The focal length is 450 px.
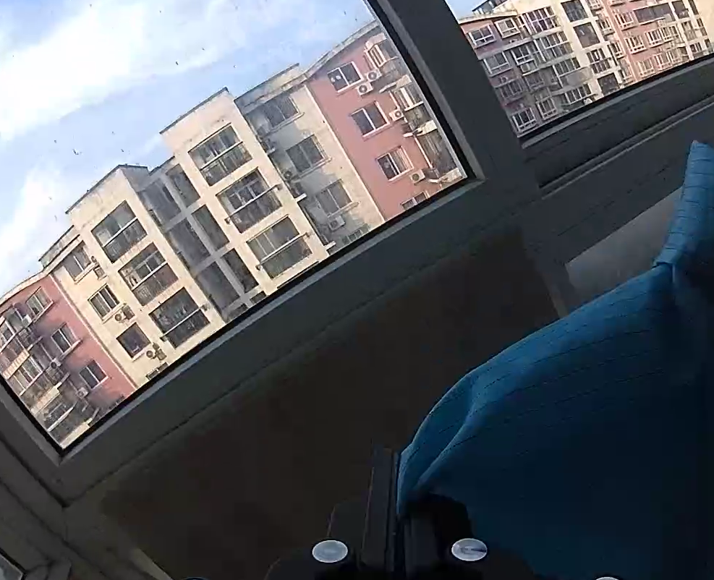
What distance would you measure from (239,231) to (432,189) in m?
0.172

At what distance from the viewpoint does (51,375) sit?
36.9 centimetres

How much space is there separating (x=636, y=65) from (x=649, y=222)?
20.5 centimetres

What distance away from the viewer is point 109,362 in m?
0.379

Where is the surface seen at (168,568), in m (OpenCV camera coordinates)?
(-0.201, 0.273, 0.360)

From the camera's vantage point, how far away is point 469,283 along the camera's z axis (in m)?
0.352

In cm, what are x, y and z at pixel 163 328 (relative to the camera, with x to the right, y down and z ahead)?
(-17.8, 3.1, 38.0)

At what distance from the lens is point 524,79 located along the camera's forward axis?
0.397m

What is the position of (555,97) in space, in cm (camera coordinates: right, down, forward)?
(20.3, -21.1, 40.8)

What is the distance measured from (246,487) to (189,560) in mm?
118

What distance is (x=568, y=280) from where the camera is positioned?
39.5cm

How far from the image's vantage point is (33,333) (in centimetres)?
35.4

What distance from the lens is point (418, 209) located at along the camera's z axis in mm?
379

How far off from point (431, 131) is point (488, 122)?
5.1 centimetres

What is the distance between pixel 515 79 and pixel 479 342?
26.9 centimetres

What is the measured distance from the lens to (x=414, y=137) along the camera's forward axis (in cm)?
37.2

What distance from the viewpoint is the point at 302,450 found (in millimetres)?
356

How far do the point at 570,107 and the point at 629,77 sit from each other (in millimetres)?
109
